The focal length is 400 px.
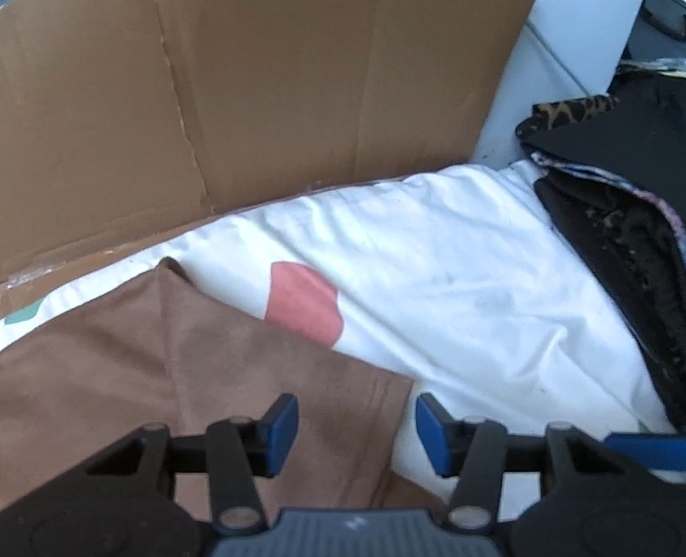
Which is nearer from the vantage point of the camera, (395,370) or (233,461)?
(233,461)

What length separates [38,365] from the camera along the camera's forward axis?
18.2 cm

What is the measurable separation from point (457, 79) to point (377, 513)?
0.279 metres

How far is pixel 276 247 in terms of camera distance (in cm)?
25.2

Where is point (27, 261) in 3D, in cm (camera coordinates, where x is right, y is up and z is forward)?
(-27.9, 2.2, 26.6)

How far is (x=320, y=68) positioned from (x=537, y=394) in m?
0.229

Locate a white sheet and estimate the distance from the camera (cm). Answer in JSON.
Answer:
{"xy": [465, 296], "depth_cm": 23.2}

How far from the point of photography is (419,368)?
20.3cm

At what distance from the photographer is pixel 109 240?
282 mm

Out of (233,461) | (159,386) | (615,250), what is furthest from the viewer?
(615,250)

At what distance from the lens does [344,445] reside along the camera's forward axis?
0.167 metres

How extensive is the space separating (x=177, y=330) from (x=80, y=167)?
0.152m

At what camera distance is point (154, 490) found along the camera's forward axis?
6.1 cm

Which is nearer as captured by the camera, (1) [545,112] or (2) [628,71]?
(1) [545,112]

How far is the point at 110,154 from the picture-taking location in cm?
23.3

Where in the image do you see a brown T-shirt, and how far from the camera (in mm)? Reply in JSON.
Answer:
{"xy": [148, 361], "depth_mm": 192}

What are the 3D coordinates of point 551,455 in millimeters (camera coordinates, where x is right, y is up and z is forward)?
(48, -40, 75)

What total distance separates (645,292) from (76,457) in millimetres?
374

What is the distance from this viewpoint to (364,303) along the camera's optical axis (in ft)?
0.753
